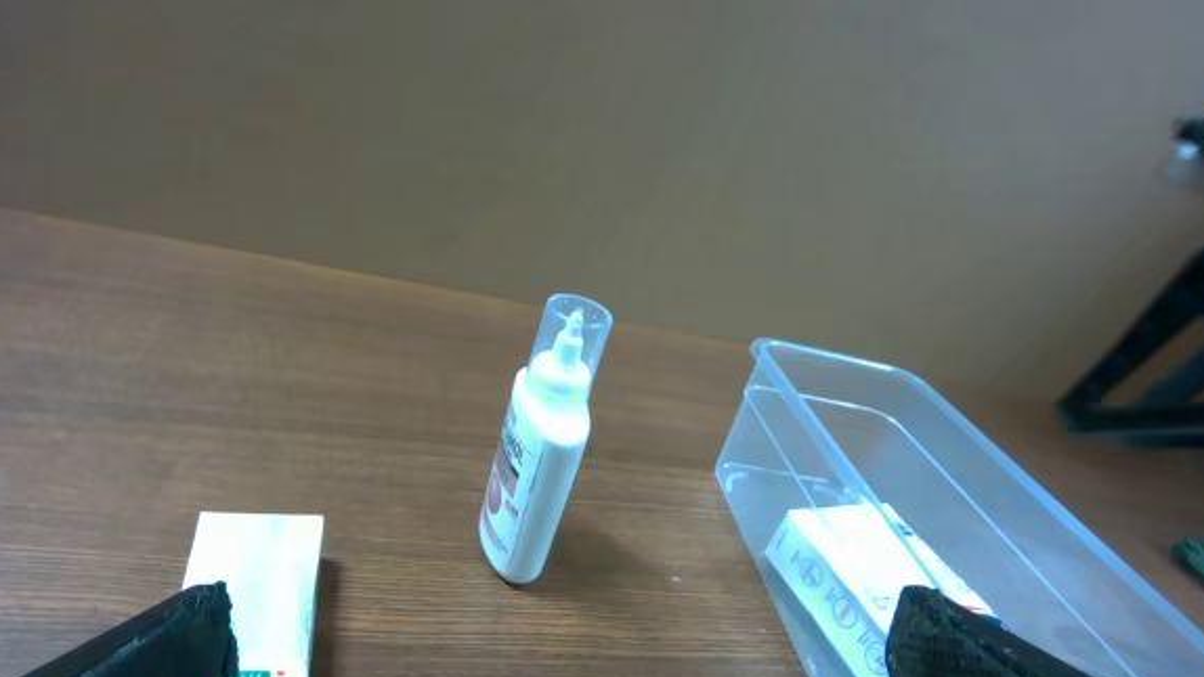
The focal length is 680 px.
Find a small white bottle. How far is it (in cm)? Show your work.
Location: (548, 422)
Endpoints: (501, 428), (582, 450)
Size in the image = √((582 − 501)² + (450 − 428)²) = 84 px
Real size ≈ 3.8 cm
Depth = focal length × real size / size in the image = 680 × 3.8 / 84 = 30.8 cm
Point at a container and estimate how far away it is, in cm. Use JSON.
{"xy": [1102, 627], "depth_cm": 31.6}
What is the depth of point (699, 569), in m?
0.379
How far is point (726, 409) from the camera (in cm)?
55.5
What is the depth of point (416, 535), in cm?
34.2
